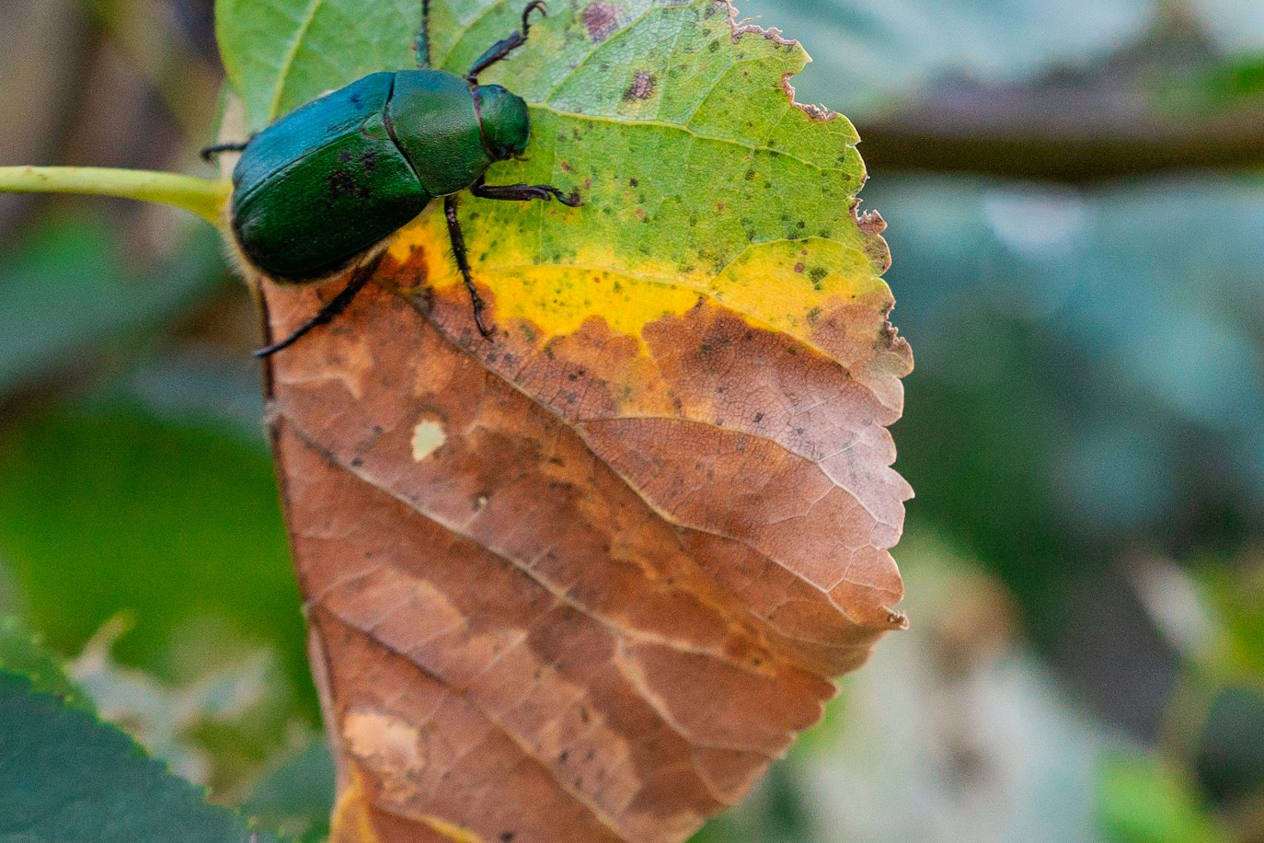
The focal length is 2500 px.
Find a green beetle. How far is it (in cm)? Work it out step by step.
Pixel: (381, 167)
Edge pixels: (243, 256), (543, 12)
Size in pixels = √((543 − 243)² + (256 − 12)²) = 387 px
Physical size ≈ 2.4 cm
Distance = focal length × physical size / size in pixels = 2500 × 2.4 / 387 = 15.5 cm
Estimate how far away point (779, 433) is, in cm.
15.5
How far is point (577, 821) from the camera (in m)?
0.161
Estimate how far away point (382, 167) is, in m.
0.152
